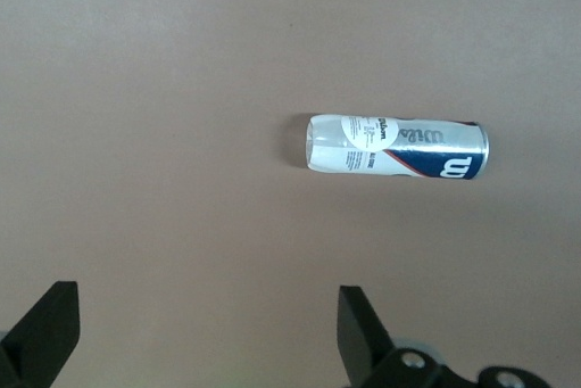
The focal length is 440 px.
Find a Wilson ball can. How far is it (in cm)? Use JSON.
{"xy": [398, 147], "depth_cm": 53.1}
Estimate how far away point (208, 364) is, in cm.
67.6
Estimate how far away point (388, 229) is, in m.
0.627
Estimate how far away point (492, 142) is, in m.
0.599
